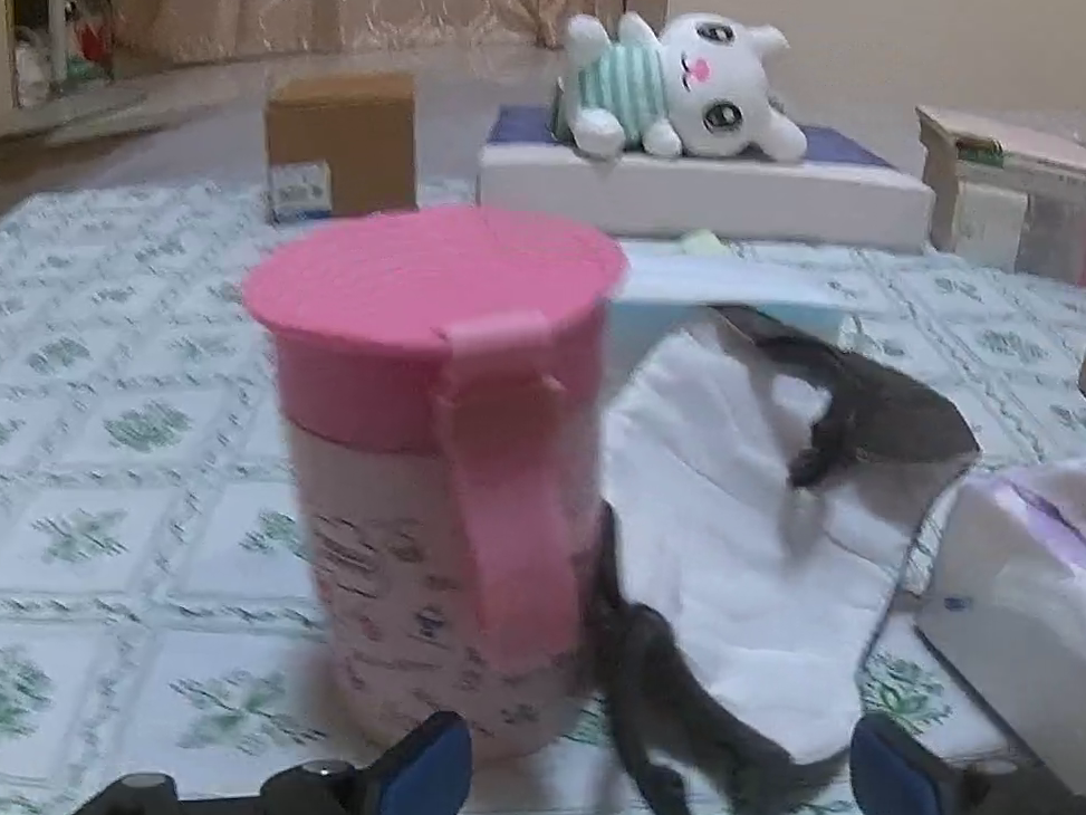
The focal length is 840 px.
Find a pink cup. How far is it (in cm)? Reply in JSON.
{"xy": [438, 344], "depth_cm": 14.9}
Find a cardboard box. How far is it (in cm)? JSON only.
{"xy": [338, 133], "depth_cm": 56.4}
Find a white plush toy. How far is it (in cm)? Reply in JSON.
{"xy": [691, 87], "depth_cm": 55.6}
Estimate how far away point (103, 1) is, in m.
1.462
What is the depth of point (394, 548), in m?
0.184
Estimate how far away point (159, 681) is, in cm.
23.2
